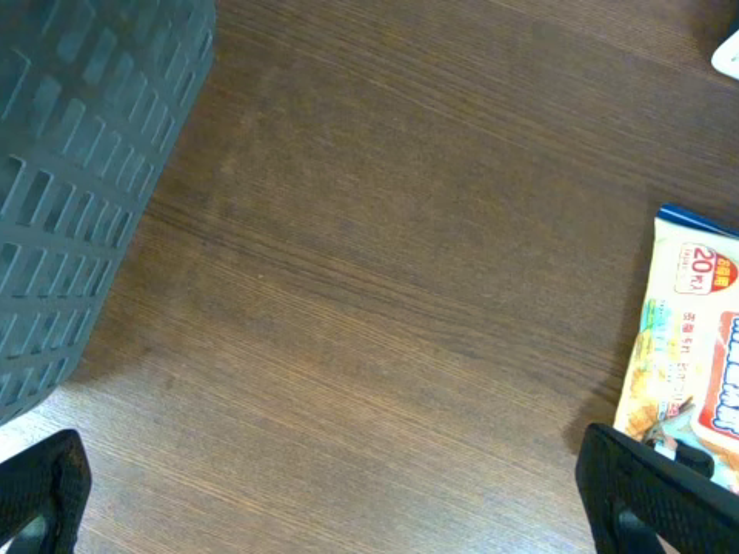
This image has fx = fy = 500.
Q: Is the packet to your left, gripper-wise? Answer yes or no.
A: No.
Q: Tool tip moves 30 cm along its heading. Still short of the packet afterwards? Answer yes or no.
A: No.
